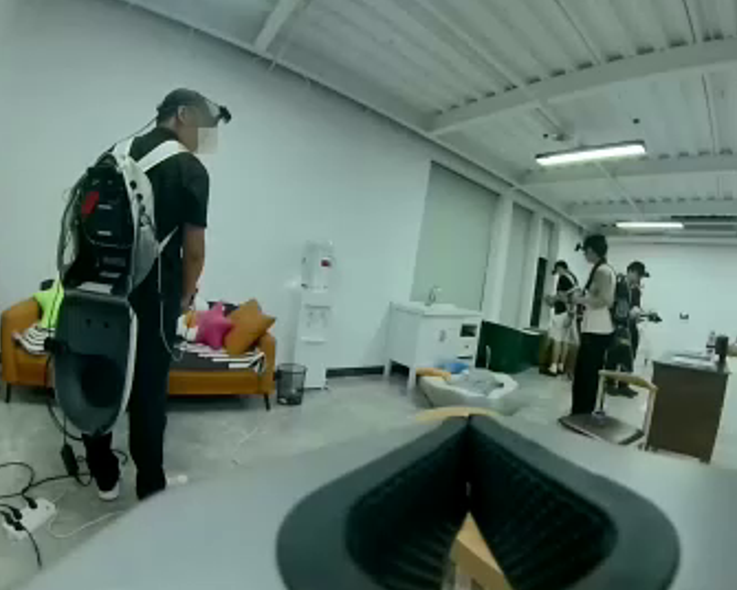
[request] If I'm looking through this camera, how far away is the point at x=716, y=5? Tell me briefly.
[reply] It's about 0.76 m away.
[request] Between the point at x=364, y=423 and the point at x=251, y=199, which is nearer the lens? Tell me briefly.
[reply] The point at x=364, y=423 is in front.
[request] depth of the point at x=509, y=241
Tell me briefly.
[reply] Roughly 4.87 m from the viewpoint.
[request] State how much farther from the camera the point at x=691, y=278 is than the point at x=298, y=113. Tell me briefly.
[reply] The point at x=691, y=278 sits 0.98 m further back.
